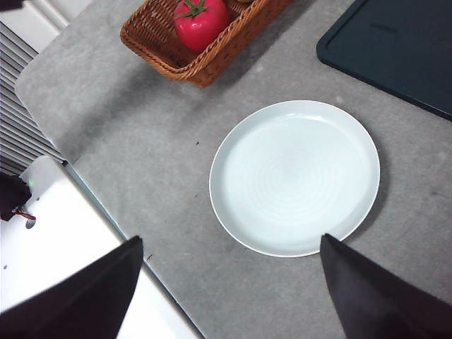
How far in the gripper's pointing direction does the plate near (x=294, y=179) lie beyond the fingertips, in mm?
Approx. 225 millimeters.

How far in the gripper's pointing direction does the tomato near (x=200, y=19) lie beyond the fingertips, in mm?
Approx. 363 millimeters.

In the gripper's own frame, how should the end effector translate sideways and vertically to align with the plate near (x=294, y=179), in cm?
Shift 7.0 centimeters right and 6.9 centimeters down.

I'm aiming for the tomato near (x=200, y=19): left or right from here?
From what I can see, left.

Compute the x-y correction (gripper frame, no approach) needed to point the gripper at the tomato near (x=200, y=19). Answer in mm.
Go 42 millimeters left and 103 millimeters up.

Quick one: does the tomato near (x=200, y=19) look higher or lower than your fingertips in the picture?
In the picture, the tomato near (x=200, y=19) appears higher than the fingertips.

